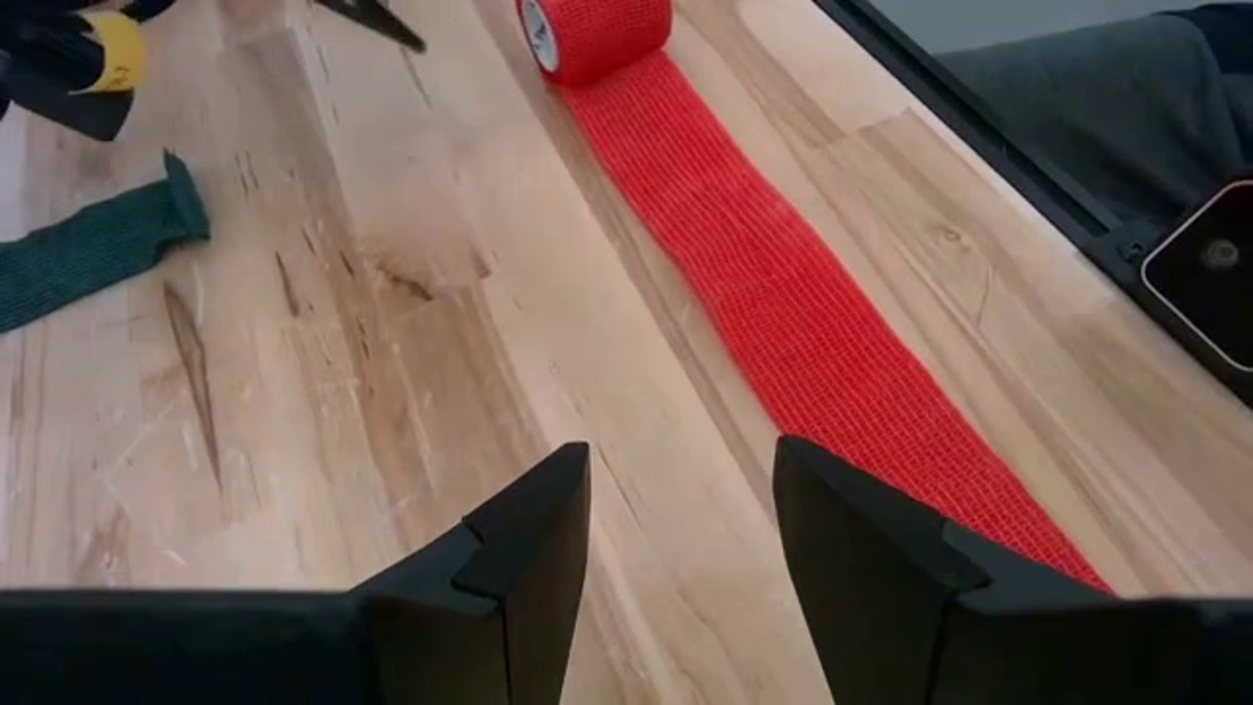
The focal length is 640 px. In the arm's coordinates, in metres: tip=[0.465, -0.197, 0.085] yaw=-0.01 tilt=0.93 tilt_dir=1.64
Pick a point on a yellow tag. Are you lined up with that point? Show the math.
Yellow tag: at (118, 53)
Spot straight below the gripper: (701, 586)
Gap right in the picture ≈ -0.187 m
Gap up in the picture ≈ 0.159 m
Picture right, in the arm's axes = (cos(yaw), sin(yaw)) = (cos(-0.01), sin(-0.01)) = (1.000, -0.010)
Picture up, in the arm's axes = (-sin(yaw), cos(yaw)) = (0.010, 1.000)
Move = gap right · picture right + gap up · picture up = -0.187 · (1.000, -0.010) + 0.159 · (0.010, 1.000) = (-0.185, 0.161) m
New position = tip + move = (0.465, -0.197) + (-0.185, 0.161) = (0.280, -0.036) m
Distance to move = √((-0.185)² + 0.161²) = 0.245 m
Lined up (within 0.02 m)? 0.245 ≥ 0.02, so no
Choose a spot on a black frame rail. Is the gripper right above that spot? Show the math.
Black frame rail: at (979, 118)
Spot straight below the gripper: (701, 586)
Gap right in the picture ≈ 0.121 m
Gap up in the picture ≈ 0.173 m
Picture right, in the arm's axes = (cos(yaw), sin(yaw)) = (cos(-0.01), sin(-0.01)) = (1.000, -0.010)
Picture up, in the arm's axes = (-sin(yaw), cos(yaw)) = (0.010, 1.000)
Move = gap right · picture right + gap up · picture up = 0.121 · (1.000, -0.010) + 0.173 · (0.010, 1.000) = (0.123, 0.172) m
New position = tip + move = (0.465, -0.197) + (0.123, 0.172) = (0.588, -0.025) m
Distance to move = √(0.123² + 0.172²) = 0.211 m
Lined up (within 0.02 m)? 0.211 ≥ 0.02, so no
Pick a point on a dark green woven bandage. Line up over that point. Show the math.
Dark green woven bandage: at (98, 247)
Spot straight below the gripper: (701, 586)
Gap right in the picture ≈ -0.250 m
Gap up in the picture ≈ 0.143 m
Picture right, in the arm's axes = (cos(yaw), sin(yaw)) = (cos(-0.01), sin(-0.01)) = (1.000, -0.010)
Picture up, in the arm's axes = (-sin(yaw), cos(yaw)) = (0.010, 1.000)
Move = gap right · picture right + gap up · picture up = -0.250 · (1.000, -0.010) + 0.143 · (0.010, 1.000) = (-0.249, 0.145) m
New position = tip + move = (0.465, -0.197) + (-0.249, 0.145) = (0.216, -0.052) m
Distance to move = √((-0.249)² + 0.145²) = 0.288 m
Lined up before the move (within 0.02 m)? 0.288 ≥ 0.02, so no
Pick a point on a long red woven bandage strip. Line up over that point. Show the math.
Long red woven bandage strip: at (803, 322)
Spot straight below the gripper: (701, 586)
Gap right in the picture ≈ 0.039 m
Gap up in the picture ≈ 0.083 m
Picture right, in the arm's axes = (cos(yaw), sin(yaw)) = (cos(-0.01), sin(-0.01)) = (1.000, -0.010)
Picture up, in the arm's axes = (-sin(yaw), cos(yaw)) = (0.010, 1.000)
Move = gap right · picture right + gap up · picture up = 0.039 · (1.000, -0.010) + 0.083 · (0.010, 1.000) = (0.040, 0.083) m
New position = tip + move = (0.465, -0.197) + (0.040, 0.083) = (0.505, -0.114) m
Distance to move = √(0.040² + 0.083²) = 0.092 m
Lined up before the move (within 0.02 m)? 0.092 ≥ 0.02, so no
